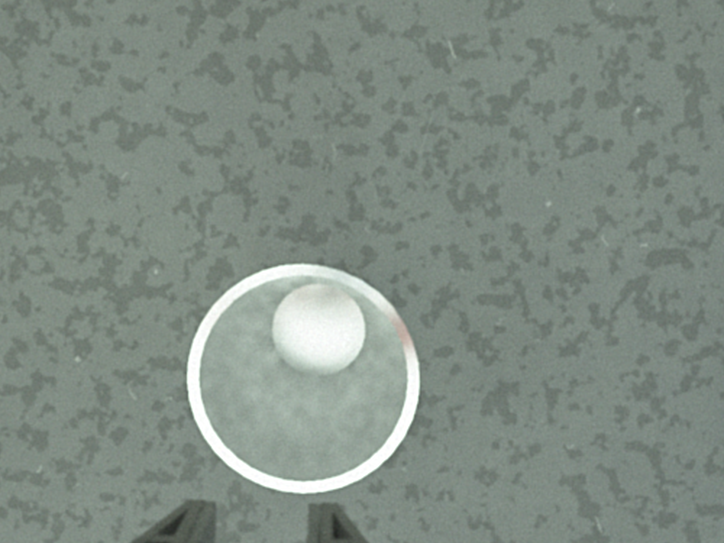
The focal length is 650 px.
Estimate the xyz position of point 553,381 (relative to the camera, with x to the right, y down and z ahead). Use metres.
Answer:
(0.091, 0.052, 0.311)

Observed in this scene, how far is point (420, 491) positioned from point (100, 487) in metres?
0.16

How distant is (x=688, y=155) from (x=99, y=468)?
1.033ft

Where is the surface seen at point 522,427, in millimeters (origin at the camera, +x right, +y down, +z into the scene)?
(76, 75, 312)

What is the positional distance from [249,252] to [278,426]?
0.322 feet

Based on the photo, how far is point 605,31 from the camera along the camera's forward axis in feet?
0.99

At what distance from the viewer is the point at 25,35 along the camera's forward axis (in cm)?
29.7

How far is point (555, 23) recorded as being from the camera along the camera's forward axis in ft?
0.99

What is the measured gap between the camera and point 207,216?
0.995 feet

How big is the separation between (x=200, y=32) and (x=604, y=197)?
20.1cm

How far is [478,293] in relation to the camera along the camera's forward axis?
308 millimetres

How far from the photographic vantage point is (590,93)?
304 millimetres

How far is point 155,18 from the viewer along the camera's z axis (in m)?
0.30

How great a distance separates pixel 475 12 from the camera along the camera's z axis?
301 millimetres
